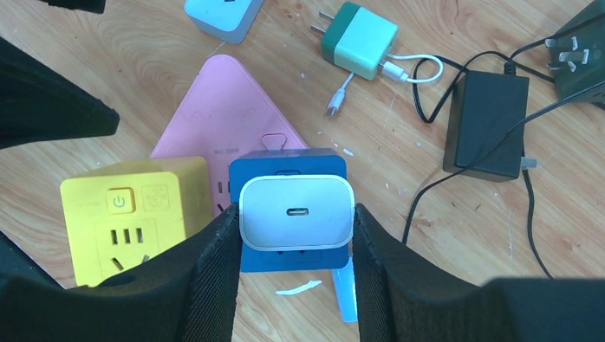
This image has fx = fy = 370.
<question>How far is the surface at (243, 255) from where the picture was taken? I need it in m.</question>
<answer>It's roughly 0.186 meters from the lens.</answer>
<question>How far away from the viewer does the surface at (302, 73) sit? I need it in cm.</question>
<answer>Somewhere near 29.2 centimeters.</answer>
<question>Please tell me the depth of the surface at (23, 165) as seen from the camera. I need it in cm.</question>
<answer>Looks like 28.9 centimeters.</answer>
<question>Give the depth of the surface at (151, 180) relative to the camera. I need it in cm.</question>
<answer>18.5 centimeters or so.</answer>
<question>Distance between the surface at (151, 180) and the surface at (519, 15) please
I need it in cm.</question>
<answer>About 30.2 centimeters.</answer>
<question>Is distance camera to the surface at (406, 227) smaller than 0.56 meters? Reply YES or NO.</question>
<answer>YES</answer>
